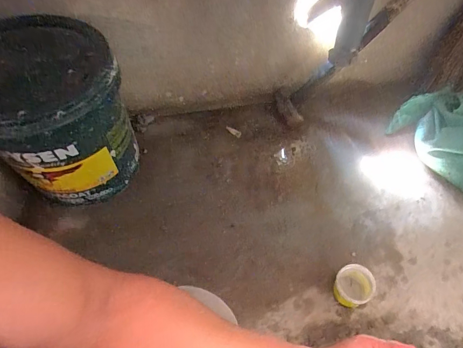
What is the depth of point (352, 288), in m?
0.683
